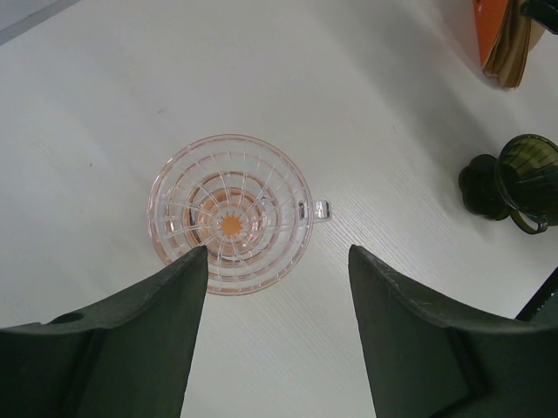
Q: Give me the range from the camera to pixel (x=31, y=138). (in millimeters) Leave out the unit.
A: 396
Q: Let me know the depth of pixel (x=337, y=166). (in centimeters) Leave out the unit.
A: 45.6
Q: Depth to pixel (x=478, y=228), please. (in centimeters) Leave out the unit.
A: 48.2
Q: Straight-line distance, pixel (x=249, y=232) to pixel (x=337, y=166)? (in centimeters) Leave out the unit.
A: 21.6
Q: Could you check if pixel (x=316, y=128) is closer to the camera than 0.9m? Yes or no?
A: yes
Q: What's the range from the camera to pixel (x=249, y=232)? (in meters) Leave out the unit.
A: 0.282
